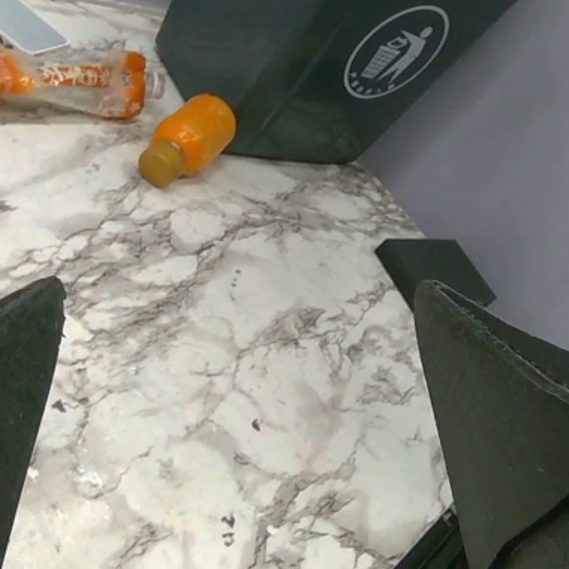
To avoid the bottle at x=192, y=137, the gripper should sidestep right.
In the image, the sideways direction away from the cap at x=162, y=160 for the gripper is right.
